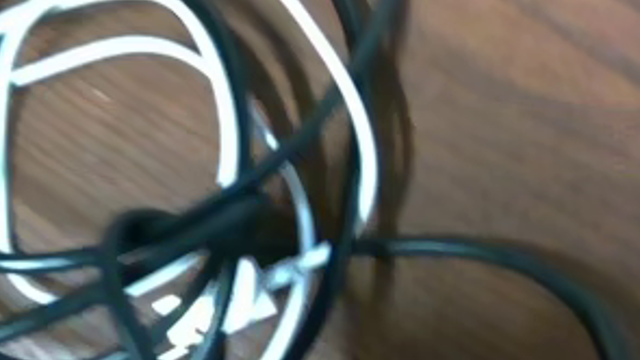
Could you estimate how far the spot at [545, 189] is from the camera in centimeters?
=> 17.3 centimeters
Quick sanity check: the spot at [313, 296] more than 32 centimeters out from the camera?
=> nope
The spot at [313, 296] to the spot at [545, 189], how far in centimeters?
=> 5.8 centimeters
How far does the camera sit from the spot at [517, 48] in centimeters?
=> 18.3 centimeters
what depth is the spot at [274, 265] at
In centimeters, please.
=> 16.9 centimeters
